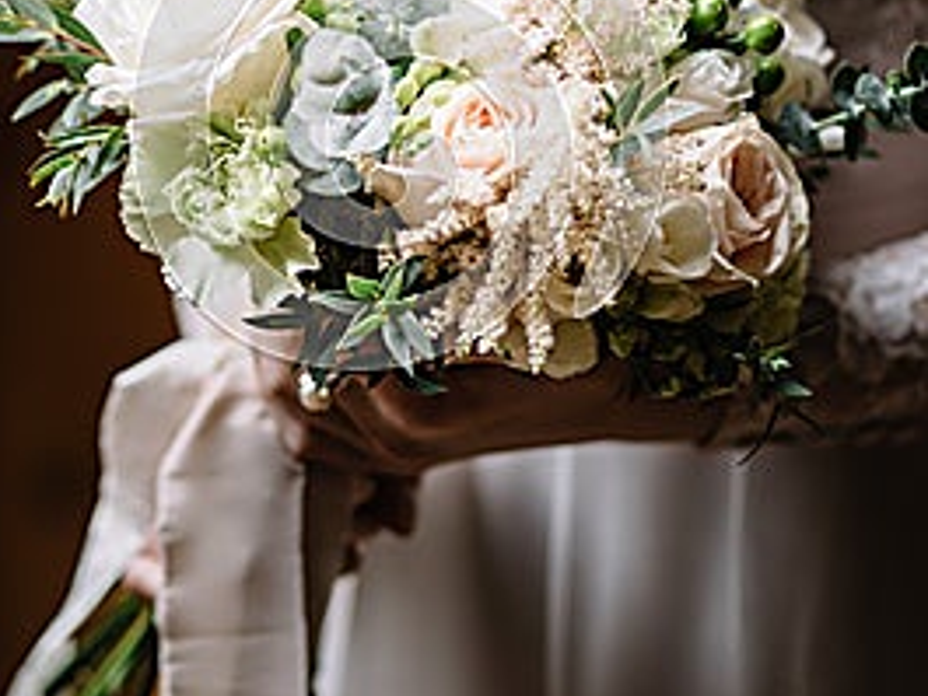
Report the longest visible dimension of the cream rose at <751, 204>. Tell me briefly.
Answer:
The longest visible dimension of the cream rose at <751, 204> is 0.06 meters.
